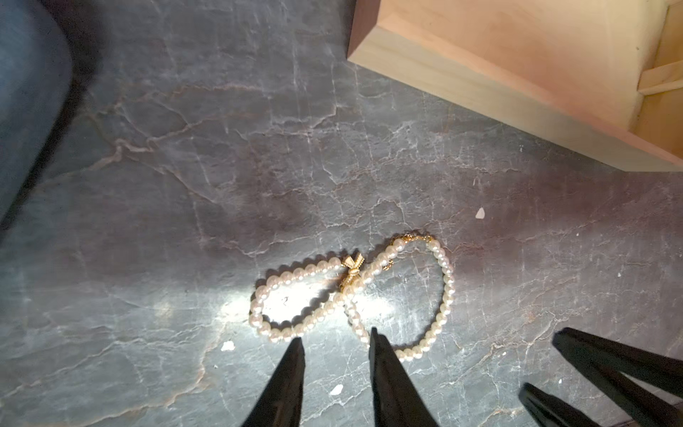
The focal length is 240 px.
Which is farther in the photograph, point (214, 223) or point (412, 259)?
point (412, 259)

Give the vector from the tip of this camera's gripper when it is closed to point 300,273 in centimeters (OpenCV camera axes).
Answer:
(-2.2, -1.7, 4.4)

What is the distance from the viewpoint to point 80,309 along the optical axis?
0.371 feet

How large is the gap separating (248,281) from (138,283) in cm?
5.1

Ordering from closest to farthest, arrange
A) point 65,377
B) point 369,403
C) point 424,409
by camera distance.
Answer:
point 424,409 → point 65,377 → point 369,403

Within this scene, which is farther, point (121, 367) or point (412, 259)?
point (412, 259)

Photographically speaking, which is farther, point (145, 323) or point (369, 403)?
point (369, 403)

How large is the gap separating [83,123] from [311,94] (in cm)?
10.3

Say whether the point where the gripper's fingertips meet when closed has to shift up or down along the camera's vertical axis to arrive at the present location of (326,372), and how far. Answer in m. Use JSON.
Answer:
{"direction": "down", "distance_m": 0.050}

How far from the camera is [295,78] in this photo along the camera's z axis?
0.424ft

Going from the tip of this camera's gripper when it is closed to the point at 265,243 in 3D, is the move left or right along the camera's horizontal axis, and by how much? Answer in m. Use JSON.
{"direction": "left", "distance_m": 0.042}

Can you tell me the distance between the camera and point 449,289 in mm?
179

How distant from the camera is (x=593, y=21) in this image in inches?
7.53

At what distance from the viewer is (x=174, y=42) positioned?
0.11 m

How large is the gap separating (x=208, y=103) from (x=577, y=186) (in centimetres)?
29.9

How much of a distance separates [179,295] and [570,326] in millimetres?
348

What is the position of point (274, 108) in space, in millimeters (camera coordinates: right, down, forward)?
(-34, -52, 128)

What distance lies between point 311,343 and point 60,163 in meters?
0.15

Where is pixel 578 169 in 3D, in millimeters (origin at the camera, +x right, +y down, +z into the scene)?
(215, -36, 214)

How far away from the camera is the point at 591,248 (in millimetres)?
237

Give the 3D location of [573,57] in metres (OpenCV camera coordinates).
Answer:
(0.186, -0.114, 0.190)

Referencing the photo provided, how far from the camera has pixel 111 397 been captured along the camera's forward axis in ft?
0.40

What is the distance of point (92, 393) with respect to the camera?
0.12 m

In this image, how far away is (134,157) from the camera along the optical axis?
0.11 meters

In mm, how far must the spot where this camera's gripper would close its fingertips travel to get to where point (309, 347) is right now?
69

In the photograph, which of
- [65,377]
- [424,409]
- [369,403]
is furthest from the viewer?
[369,403]

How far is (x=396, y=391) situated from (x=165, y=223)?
0.400 ft
